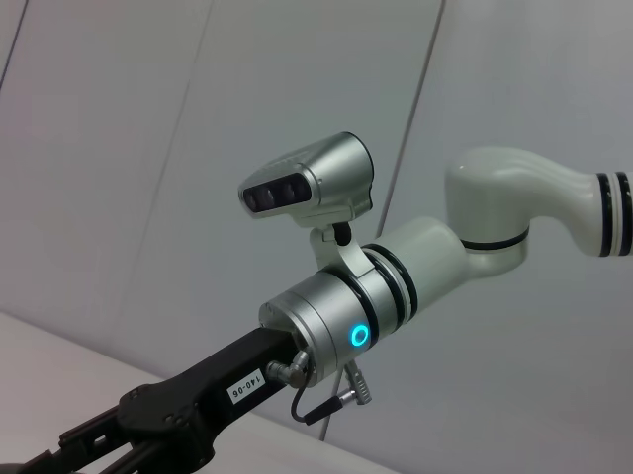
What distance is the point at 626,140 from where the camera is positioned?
2.507ft

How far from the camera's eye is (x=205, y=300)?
3.108ft

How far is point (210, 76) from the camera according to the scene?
0.995m

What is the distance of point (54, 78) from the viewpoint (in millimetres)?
1105

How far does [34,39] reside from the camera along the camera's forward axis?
1132 millimetres

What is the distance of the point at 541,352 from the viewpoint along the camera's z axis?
769 millimetres

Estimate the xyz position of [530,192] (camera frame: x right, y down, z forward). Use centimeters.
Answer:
(16.0, -3.6, 44.0)

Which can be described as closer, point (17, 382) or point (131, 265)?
point (17, 382)

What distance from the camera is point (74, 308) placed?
1032mm

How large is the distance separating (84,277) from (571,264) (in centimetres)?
76.2

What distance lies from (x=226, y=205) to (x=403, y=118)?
0.997 feet

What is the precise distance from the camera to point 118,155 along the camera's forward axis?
1040 mm

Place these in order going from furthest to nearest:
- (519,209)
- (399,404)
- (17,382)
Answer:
1. (399,404)
2. (17,382)
3. (519,209)

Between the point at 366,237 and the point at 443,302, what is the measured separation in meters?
0.142

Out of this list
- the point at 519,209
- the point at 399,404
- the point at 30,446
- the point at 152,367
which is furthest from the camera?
the point at 152,367

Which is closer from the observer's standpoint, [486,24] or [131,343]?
[486,24]

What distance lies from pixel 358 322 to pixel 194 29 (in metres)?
0.758

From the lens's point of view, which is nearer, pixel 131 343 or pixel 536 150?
pixel 536 150

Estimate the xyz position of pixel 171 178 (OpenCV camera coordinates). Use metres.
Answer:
(-0.227, -0.104, 0.997)

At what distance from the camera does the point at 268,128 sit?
3.100 ft

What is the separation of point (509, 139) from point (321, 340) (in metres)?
0.522

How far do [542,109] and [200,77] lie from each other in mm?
536

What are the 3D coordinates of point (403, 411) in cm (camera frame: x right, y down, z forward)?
(12.7, 23.1, 81.9)
